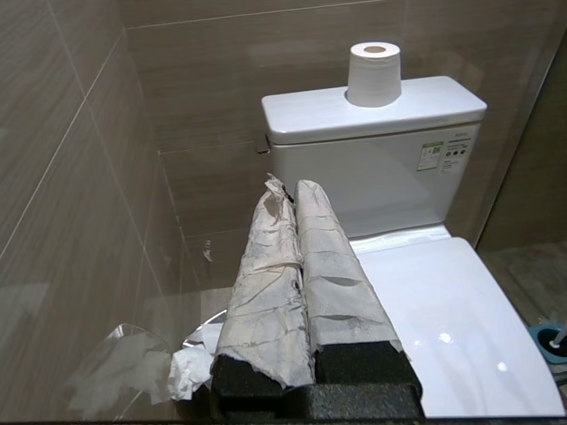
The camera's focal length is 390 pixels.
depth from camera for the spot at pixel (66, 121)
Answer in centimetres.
43.6 cm
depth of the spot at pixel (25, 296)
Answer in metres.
0.310 m
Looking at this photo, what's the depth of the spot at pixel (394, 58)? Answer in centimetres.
71.7 cm
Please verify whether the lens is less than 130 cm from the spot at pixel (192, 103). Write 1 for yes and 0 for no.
1
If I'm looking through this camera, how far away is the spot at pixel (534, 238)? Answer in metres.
1.378 m
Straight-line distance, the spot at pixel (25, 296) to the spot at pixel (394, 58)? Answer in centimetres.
68.5 cm
